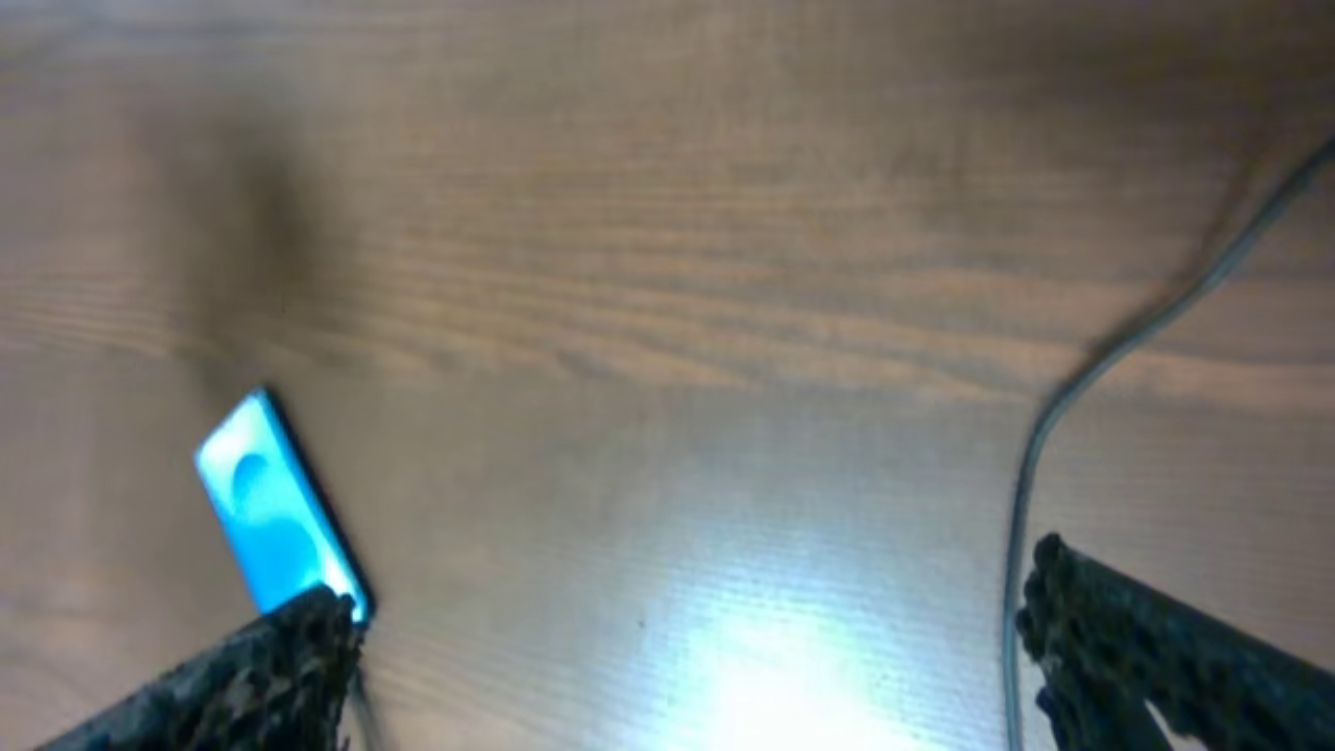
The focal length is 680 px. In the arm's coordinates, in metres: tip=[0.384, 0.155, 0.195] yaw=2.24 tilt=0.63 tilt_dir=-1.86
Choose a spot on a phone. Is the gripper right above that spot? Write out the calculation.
Phone: pixel (276, 518)
Spot straight below the gripper: (850, 493)
Error right in the picture ≈ -0.323 m
Error up in the picture ≈ -0.029 m
Picture right, in the arm's axes = (cos(yaw), sin(yaw)) = (cos(2.24), sin(2.24)) = (-0.620, 0.784)
Picture up, in the arm's axes = (-sin(yaw), cos(yaw)) = (-0.784, -0.620)
Move = error right * picture right + error up * picture up = -0.323 * (-0.620, 0.784) + (-0.029) * (-0.784, -0.620) = (0.223, -0.235) m
Goal = tip + move = (0.384, 0.155) + (0.223, -0.235) = (0.607, -0.080) m
Length of the move = sqrt(0.223^2 + (-0.235)^2) = 0.324 m
Lined up (within 0.02 m)? 0.324 >= 0.02, so no
